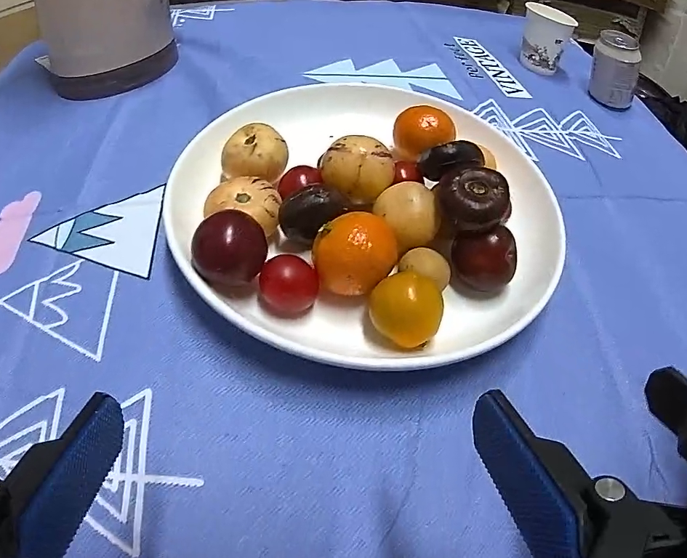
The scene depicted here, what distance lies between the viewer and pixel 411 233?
0.253m

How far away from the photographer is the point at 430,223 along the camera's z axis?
25.3 cm

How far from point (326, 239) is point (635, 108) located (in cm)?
53.0

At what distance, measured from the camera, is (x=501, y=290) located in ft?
0.858

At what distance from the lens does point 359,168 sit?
0.836 ft

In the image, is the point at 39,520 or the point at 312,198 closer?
the point at 39,520

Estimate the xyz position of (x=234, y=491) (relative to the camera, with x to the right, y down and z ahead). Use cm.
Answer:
(-4.9, 9.9, 18.7)

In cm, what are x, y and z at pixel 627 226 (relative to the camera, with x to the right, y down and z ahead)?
(24.6, -4.4, 32.9)

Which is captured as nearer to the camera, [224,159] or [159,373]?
[159,373]

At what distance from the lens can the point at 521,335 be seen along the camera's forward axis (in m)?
0.256

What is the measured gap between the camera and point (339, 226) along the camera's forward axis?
0.761ft

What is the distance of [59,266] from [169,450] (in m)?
0.156

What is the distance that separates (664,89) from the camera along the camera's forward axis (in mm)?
1336

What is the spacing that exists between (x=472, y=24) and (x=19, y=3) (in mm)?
1312

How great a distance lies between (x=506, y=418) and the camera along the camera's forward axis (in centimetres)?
10.0

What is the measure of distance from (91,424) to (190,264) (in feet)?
0.463

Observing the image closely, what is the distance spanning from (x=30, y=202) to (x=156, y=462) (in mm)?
248

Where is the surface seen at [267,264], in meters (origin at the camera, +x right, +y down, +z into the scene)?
(-0.039, -0.007, 0.229)

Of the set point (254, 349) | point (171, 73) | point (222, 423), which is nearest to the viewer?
point (222, 423)

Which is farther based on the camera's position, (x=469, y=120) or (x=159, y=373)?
(x=469, y=120)

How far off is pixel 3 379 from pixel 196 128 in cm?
26.3

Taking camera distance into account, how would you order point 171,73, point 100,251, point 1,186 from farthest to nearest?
point 171,73 → point 1,186 → point 100,251

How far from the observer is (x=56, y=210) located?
0.958 ft
